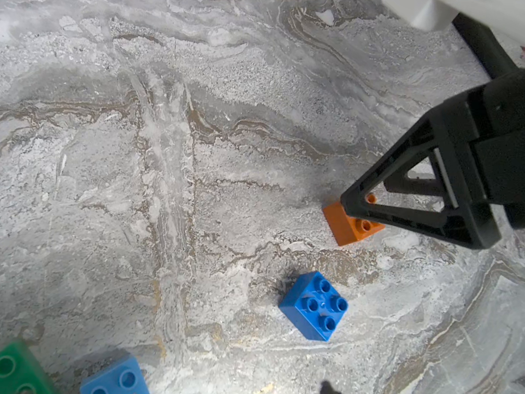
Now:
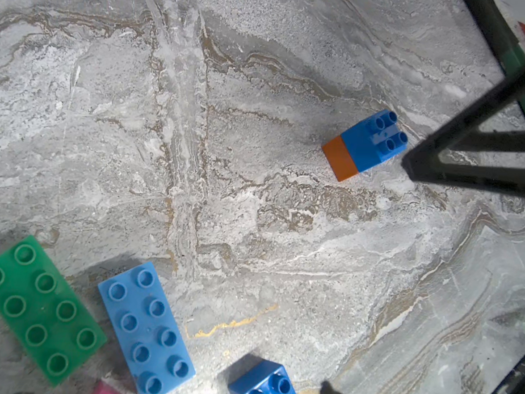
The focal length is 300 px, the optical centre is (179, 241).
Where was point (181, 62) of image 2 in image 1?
[167, 138]
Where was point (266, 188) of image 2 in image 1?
[257, 260]
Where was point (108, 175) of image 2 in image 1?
[94, 263]
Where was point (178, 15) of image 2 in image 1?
[164, 91]
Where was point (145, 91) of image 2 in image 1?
[131, 172]
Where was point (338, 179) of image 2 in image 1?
[337, 241]
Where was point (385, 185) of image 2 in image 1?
[386, 242]
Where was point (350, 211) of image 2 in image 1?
[348, 275]
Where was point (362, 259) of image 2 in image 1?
[364, 326]
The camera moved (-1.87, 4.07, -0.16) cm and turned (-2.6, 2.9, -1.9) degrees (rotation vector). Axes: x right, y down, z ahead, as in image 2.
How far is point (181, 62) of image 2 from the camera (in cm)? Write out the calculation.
Same point in image 1: (167, 138)
Lens distortion: small, but non-square pixels can throw off triangulation
Depth ~ 21.8 cm
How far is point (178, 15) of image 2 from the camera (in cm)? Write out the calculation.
Same point in image 1: (164, 91)
Lens distortion: small, but non-square pixels can throw off triangulation
Depth ~ 22.5 cm
